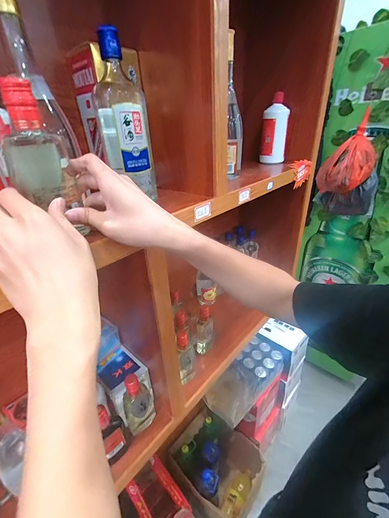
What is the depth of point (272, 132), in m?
0.685
